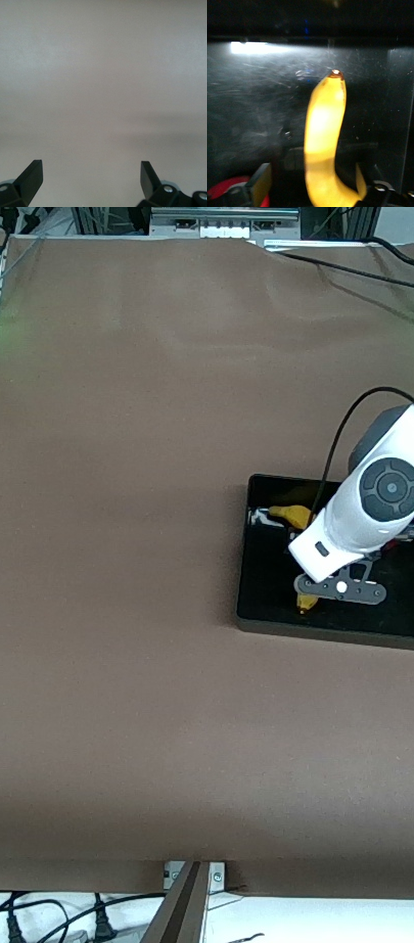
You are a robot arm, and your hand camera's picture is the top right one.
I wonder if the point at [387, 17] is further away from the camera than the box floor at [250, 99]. No.
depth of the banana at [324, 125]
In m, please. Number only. 0.159
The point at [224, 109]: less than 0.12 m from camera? No.
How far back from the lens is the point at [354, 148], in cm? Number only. 20.6
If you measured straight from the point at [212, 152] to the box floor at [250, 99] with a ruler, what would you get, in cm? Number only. 8.0
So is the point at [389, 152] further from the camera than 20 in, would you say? No.
